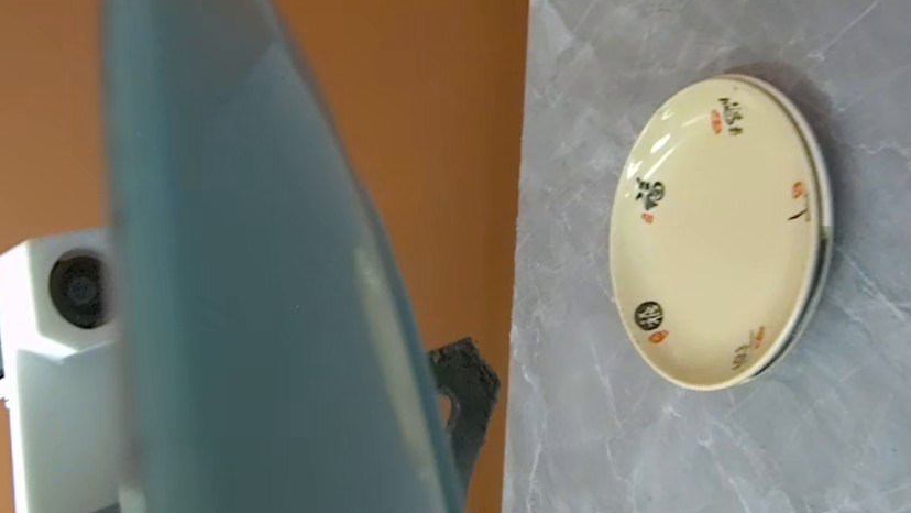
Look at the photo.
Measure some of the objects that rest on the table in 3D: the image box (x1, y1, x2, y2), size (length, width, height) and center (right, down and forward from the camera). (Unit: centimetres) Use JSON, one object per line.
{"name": "cream patterned plate", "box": [610, 75, 831, 390], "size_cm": [14.6, 14.1, 2.0], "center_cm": [14.0, -1.4, 39.8]}

